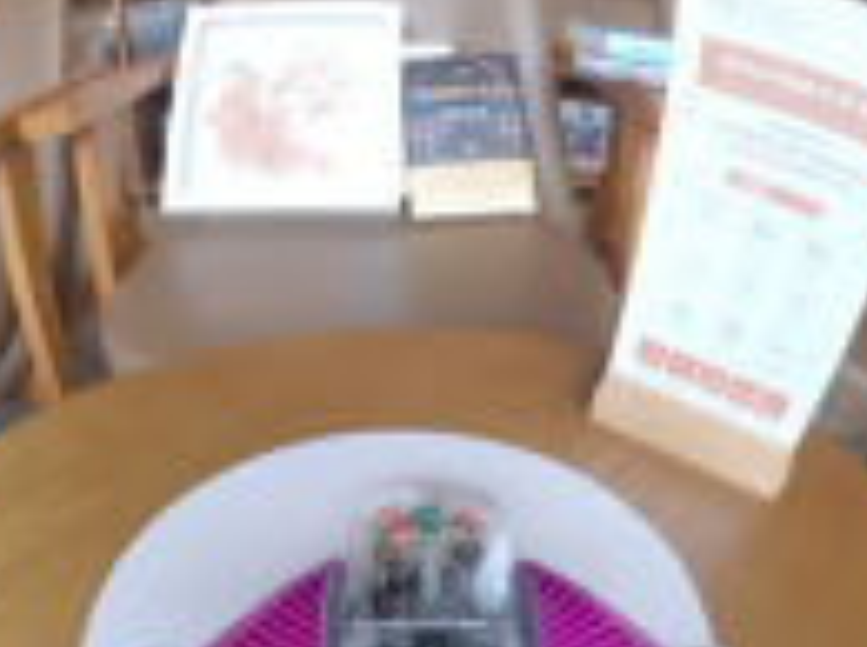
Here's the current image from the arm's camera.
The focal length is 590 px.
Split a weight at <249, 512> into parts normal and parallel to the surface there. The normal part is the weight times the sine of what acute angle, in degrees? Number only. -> 89
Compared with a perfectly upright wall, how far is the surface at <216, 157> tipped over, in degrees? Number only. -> 34
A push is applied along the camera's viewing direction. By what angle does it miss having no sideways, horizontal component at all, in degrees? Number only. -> 55
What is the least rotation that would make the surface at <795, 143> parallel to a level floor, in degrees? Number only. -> 89
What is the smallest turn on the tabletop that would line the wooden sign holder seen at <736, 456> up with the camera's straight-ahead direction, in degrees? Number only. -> 57
